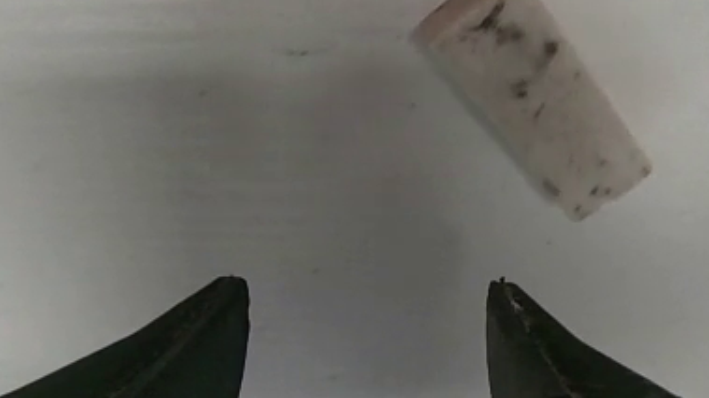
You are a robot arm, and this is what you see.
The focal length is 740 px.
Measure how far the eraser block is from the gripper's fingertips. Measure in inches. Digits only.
1.9
